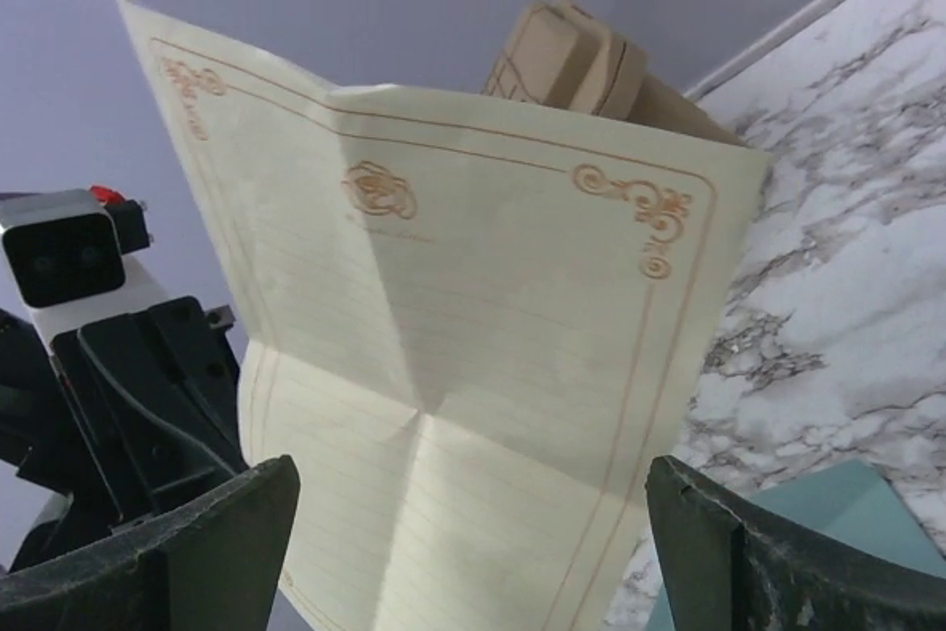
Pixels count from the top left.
**Question:** How far are the tips of the gripper jaws from the envelope at <846, 502>?
a) 31 centimetres
b) 22 centimetres
c) 11 centimetres
d) 15 centimetres
**Answer:** a

